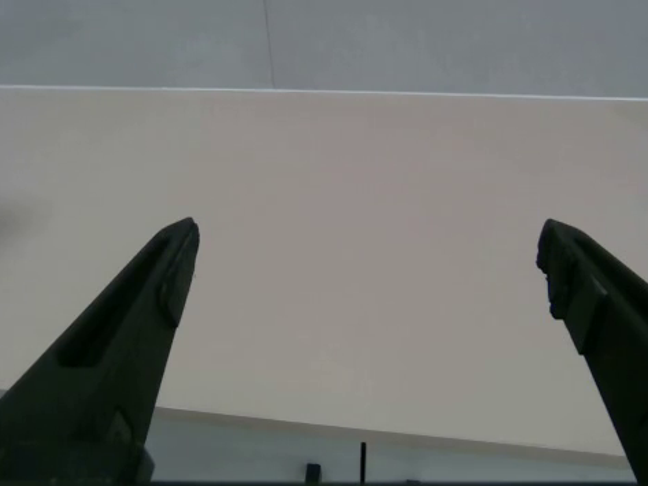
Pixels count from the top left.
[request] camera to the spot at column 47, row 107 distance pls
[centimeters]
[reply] 67.5 centimeters
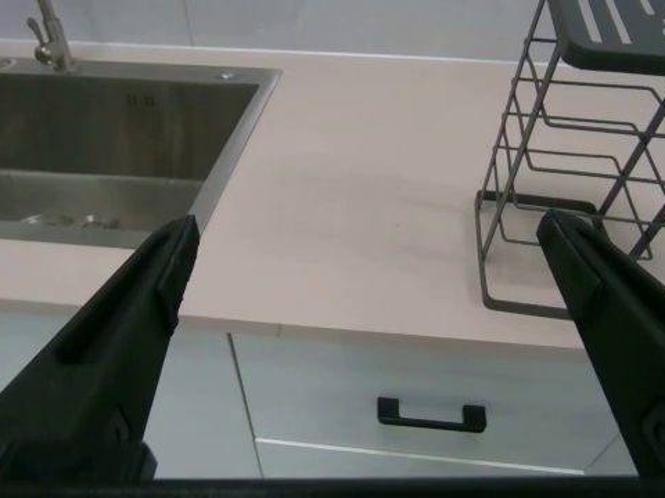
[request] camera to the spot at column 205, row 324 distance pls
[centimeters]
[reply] 32.4 centimeters
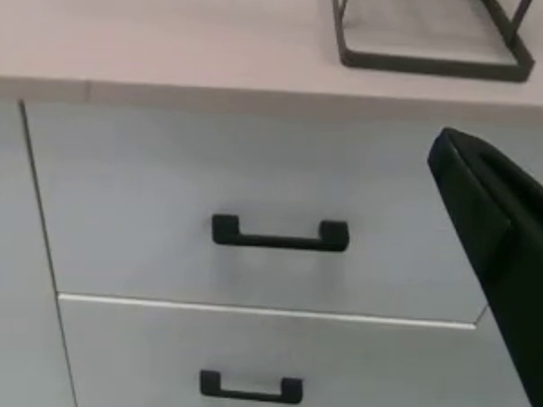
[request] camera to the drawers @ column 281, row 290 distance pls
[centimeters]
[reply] 48.5 centimeters
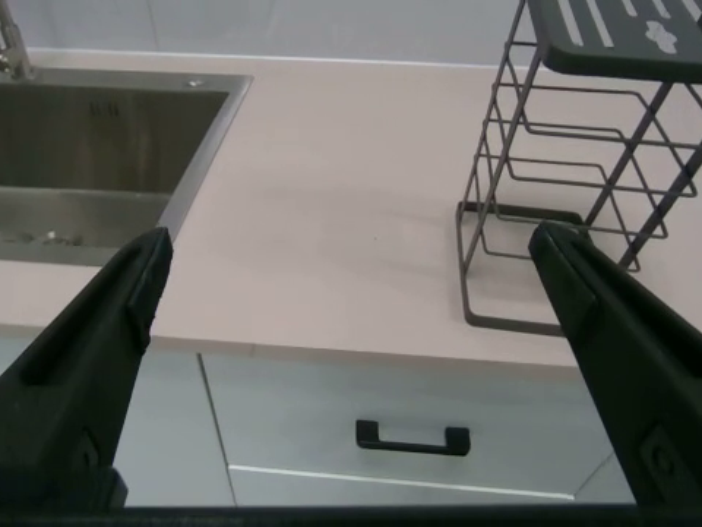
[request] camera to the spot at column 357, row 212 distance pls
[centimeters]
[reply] 43.7 centimeters
